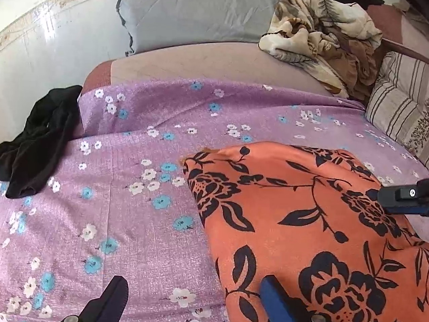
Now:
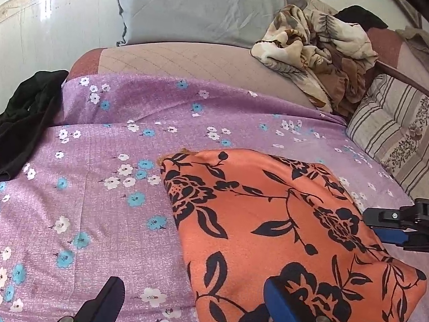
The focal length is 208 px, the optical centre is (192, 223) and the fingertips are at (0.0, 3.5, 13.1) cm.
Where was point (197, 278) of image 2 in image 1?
[225, 274]
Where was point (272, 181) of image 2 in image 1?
[296, 171]
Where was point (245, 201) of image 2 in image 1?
[270, 193]
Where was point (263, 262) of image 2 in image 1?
[293, 253]
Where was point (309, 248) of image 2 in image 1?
[339, 236]
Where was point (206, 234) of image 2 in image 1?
[232, 229]
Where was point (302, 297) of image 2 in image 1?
[334, 289]
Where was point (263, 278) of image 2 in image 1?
[293, 270]
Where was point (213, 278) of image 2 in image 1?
[241, 273]
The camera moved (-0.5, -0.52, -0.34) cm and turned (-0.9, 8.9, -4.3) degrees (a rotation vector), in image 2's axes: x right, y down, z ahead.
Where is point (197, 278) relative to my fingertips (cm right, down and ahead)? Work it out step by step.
Match in image 1: (225, 274)
Lens distortion: small
Without the rotation = (225, 274) rotated by (0.9, -8.9, 4.3) degrees = (189, 271)
Parallax in x = 189 - 197 = -8 px, too small to triangulate
Depth by eye ≈ 13.7 cm
Right of the camera = (x - centre x) * depth / focal length = (197 - 192) * 13.7 / 208 = 0.3 cm
Down from the camera = (y - centre y) * depth / focal length = (278 - 223) * 13.7 / 208 = 3.6 cm
Offset = (right, down, depth) - fingertips = (0.3, 3.6, 13.7) - (0.0, 3.5, 13.1) = (0.3, 0.1, 0.6) cm
Would the fingertips close on that exact spot? maybe
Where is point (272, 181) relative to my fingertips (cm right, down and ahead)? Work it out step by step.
Match in image 1: (296, 171)
Lens distortion: too large to triangulate
Depth by eye ≈ 19.8 cm
Right of the camera ≈ 8.2 cm
Down from the camera ≈ -4.3 cm
Offset = (right, down, depth) - fingertips = (8.2, -4.3, 19.8) - (0.0, 3.5, 13.1) = (8.2, -7.8, 6.7) cm
Would the fingertips close on that exact spot? no
